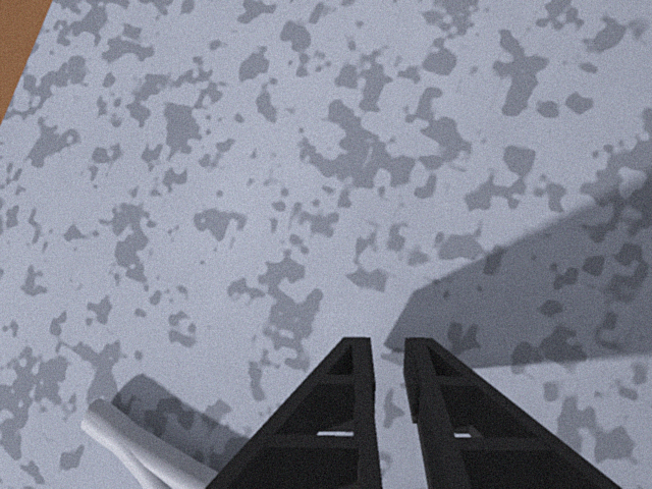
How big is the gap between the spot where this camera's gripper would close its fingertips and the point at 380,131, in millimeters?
43

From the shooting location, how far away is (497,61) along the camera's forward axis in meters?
0.118

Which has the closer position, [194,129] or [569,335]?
[569,335]

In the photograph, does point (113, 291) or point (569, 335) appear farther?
point (113, 291)

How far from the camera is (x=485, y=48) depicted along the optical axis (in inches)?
4.71

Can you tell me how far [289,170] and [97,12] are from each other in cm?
6.5

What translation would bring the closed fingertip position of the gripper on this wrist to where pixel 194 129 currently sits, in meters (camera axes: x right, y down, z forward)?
(-0.039, -0.044, 0.024)

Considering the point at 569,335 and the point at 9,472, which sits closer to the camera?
the point at 569,335

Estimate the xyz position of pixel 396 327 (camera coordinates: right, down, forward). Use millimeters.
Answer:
(13, 15, 116)

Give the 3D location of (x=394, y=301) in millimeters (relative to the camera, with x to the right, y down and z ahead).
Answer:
(13, 10, 117)

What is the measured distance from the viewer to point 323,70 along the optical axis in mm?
129

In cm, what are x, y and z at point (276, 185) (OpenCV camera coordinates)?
(-1.0, -1.2, 12.8)

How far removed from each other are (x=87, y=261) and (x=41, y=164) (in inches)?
1.07

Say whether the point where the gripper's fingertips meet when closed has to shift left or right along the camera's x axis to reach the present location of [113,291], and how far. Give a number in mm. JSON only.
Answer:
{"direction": "left", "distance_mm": 56}

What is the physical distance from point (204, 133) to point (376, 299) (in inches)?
2.03

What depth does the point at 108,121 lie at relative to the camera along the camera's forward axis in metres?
0.143

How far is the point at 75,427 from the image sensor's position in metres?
0.133

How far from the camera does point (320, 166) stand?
4.95 inches

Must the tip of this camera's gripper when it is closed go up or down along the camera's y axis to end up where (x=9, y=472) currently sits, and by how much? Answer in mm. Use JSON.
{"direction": "down", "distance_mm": 29}

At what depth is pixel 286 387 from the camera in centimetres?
12.1

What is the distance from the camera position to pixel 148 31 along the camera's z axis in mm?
144

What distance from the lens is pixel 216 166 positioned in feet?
0.436

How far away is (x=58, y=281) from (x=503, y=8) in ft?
0.356

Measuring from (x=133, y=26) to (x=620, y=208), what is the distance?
0.361ft

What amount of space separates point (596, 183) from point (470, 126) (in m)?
0.024
